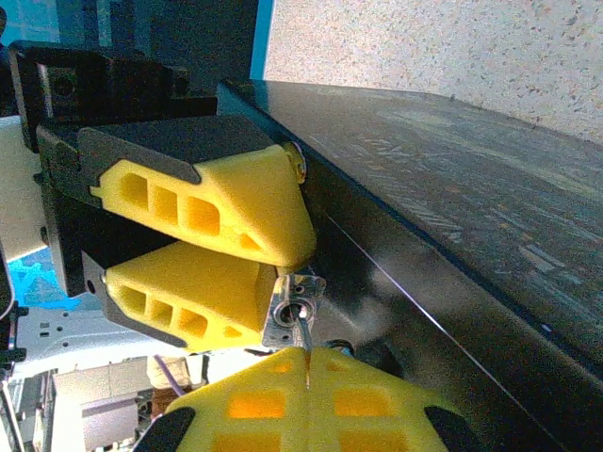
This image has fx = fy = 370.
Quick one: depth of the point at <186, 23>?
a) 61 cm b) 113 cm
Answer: a
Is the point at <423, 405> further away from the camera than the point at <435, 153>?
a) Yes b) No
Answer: b
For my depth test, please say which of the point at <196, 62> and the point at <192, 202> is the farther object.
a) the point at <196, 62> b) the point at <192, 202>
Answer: a
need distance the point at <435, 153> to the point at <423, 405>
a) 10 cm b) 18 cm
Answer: a
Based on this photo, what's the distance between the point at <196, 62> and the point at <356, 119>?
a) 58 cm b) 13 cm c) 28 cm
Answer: a
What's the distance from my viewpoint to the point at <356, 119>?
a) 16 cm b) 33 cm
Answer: a
